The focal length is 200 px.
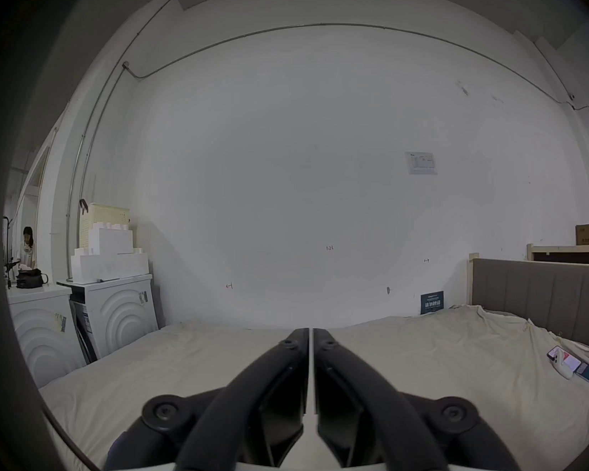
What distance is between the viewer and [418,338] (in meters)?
0.730

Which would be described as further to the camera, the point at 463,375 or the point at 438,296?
the point at 438,296

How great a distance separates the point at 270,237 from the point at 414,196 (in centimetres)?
94.0

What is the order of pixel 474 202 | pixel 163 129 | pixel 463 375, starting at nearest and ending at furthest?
pixel 463 375 → pixel 474 202 → pixel 163 129

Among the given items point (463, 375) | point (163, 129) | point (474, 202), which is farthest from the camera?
point (163, 129)

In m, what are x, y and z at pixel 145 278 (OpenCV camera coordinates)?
(-1.033, 0.284, 1.140)

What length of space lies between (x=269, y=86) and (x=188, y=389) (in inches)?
73.30

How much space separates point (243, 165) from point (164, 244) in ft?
2.677

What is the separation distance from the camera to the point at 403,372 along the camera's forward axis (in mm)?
519

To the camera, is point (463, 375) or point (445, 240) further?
point (445, 240)

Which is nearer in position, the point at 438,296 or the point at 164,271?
the point at 438,296

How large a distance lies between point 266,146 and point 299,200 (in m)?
0.441

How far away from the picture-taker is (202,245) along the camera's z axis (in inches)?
50.16

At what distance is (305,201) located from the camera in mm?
1199

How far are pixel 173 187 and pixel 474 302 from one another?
7.284ft

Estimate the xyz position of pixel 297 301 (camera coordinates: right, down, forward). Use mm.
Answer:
(13, 391, 1164)

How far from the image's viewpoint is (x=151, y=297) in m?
1.179

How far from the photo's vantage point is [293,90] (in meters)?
1.264

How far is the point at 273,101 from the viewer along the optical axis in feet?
4.195

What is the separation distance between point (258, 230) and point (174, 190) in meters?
0.762

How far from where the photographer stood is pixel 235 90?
133.5cm

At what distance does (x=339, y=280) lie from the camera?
114.1 centimetres

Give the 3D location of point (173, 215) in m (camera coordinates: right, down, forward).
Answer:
(-0.896, -0.154, 1.326)
